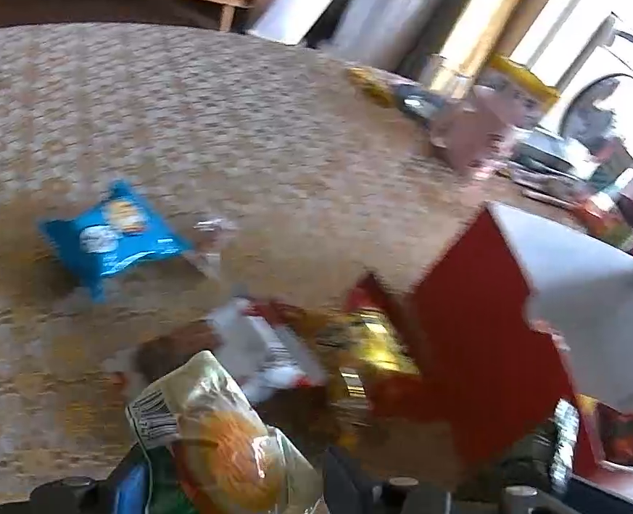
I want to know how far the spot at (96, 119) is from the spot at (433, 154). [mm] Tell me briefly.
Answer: Somewhere around 410 mm.
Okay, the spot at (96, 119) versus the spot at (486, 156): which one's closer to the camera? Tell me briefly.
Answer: The spot at (96, 119) is closest.
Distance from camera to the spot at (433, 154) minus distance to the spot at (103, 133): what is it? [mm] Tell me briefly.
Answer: By about 247 mm.
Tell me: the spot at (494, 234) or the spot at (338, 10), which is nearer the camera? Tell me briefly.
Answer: The spot at (494, 234) is nearer.
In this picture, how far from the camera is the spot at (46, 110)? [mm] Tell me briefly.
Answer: 415 mm.
